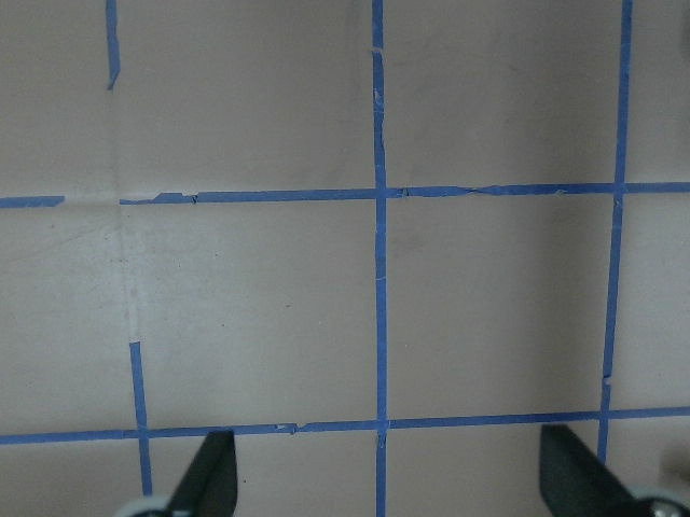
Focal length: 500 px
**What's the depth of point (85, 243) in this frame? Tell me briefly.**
0.484 m or so.

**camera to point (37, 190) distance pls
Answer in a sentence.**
The depth is 0.474 m.

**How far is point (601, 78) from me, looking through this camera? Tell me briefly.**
Somewhere near 0.479 m.

